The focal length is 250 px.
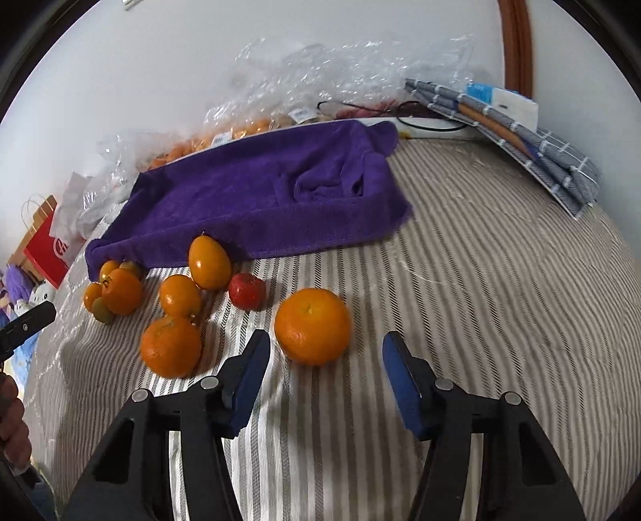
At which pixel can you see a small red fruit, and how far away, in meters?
(247, 290), 0.145 meters

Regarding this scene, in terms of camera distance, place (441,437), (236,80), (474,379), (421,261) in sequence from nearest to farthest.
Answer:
(441,437)
(474,379)
(421,261)
(236,80)

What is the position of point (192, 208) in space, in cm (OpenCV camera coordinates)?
(-15.9, -7.7, 25.9)

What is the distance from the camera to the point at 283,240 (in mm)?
175

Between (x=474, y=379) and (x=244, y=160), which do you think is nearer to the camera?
(x=474, y=379)

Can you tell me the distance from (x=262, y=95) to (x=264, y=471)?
52.7cm

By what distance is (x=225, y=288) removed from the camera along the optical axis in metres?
0.17

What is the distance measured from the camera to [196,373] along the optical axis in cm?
13.0

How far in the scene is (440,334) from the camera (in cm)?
12.5

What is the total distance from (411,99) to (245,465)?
0.46 metres

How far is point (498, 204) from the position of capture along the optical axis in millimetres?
190

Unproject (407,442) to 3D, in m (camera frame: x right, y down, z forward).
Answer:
(0.038, 0.080, 0.091)

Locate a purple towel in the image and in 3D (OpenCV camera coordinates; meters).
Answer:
(264,192), at (-0.064, -0.083, 0.243)

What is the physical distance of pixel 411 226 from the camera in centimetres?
18.5

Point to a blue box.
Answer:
[517,116]

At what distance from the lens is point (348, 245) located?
0.18 metres

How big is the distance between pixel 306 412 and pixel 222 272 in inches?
4.28

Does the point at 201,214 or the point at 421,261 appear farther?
the point at 201,214

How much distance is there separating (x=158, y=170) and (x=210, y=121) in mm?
166

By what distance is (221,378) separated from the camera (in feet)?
0.25
